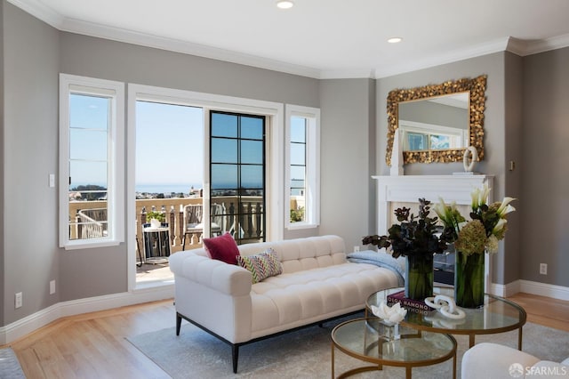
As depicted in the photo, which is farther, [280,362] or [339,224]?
[339,224]

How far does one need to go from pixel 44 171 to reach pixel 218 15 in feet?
6.79

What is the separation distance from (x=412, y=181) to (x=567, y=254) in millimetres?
1768

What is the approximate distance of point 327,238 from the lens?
14.4 ft

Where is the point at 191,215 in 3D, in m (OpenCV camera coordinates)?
(-1.52, 0.43, 7.11)

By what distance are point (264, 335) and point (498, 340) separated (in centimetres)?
187

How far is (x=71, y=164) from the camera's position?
4.14 meters

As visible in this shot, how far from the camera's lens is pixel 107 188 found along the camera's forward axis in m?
4.35

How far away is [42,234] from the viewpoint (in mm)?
3791

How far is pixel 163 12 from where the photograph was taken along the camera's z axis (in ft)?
12.6

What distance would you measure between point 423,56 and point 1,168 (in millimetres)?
4486

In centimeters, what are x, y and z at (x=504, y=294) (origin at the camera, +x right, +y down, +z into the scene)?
(236, 113, 465)

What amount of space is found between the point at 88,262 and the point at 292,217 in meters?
2.65

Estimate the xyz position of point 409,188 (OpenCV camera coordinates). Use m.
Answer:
(1.52, -0.02, 5.29)

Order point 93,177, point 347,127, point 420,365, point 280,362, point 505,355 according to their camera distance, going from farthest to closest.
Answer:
point 347,127, point 93,177, point 280,362, point 420,365, point 505,355

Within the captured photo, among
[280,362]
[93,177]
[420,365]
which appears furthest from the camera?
[93,177]

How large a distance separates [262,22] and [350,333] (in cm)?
293

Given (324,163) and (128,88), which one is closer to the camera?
(128,88)

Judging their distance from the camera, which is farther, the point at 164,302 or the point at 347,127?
the point at 347,127

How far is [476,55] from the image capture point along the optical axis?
15.8ft

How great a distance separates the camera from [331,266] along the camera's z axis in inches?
165

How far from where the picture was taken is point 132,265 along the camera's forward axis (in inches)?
175

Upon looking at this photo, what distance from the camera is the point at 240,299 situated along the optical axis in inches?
112
